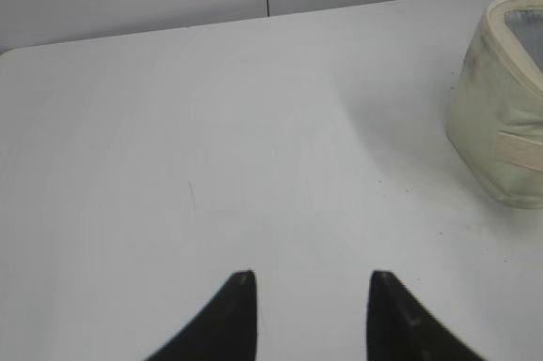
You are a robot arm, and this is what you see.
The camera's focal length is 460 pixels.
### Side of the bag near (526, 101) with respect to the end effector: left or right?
Pretty sure it's right.

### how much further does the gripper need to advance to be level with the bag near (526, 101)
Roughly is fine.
Around 25 centimeters to go.

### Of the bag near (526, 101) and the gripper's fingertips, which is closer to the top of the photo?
The bag near (526, 101) is closer to the top edge than the gripper's fingertips.

